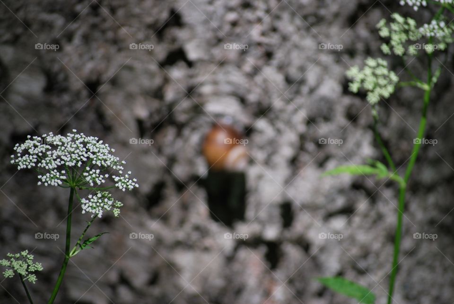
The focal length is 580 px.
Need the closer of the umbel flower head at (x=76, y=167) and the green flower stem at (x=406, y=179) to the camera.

the umbel flower head

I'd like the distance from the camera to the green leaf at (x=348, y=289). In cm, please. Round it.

30 centimeters

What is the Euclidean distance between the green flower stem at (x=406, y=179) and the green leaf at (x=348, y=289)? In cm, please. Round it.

6 centimeters

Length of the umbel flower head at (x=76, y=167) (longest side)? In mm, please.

51 millimeters

